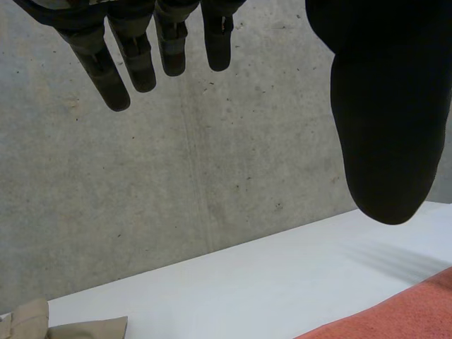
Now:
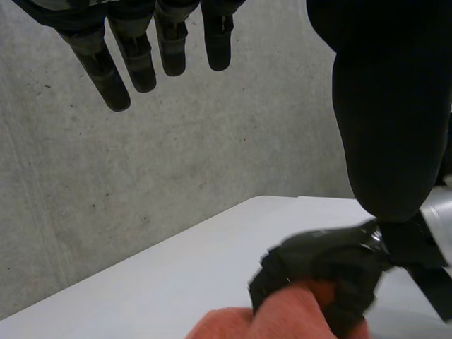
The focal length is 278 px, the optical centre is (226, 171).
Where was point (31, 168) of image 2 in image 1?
[195, 149]
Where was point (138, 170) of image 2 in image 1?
[276, 159]
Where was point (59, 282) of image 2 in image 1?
[207, 246]
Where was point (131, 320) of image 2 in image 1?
[271, 285]
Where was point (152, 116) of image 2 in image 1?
[293, 109]
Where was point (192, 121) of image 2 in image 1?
[330, 114]
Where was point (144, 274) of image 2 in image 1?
[278, 252]
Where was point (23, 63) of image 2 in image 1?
[197, 66]
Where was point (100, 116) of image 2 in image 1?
[249, 108]
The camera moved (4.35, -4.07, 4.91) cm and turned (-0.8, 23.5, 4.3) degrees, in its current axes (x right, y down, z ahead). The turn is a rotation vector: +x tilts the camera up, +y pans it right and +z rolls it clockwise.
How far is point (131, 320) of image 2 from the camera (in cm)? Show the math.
In image 1: (271, 285)
Lens distortion: small
Without the rotation = (271, 285) rotated by (0.8, -23.5, -4.3) degrees = (164, 282)
Disparity in y = 282 - 320 = -38 px
Pixels from centre = 282 - 171 = 111 px
Depth = (focal length · move down - pixels from centre · move ahead) / disparity = (278 · (-4.07) - 111 · 4.91) / (-38) = (-1131.46 - 545.01) / (-38) = -1676.47 / (-38) = 44.1 cm
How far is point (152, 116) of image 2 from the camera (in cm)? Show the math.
In image 1: (293, 109)
Lens distortion: small
Without the rotation = (293, 109) rotated by (0.8, -23.5, -4.3) degrees = (172, 105)
Disparity in x = 172 - 152 = 20 px
Pixels from centre = 172 - 226 = -54 px
Depth = (focal length · move right - pixels from centre · move ahead) / disparity = (278 · 4.35 - (-54) · 4.91) / 20 = (1209.3 - (-265.14)) / 20 = 1474.44 / 20 = 73.7 cm
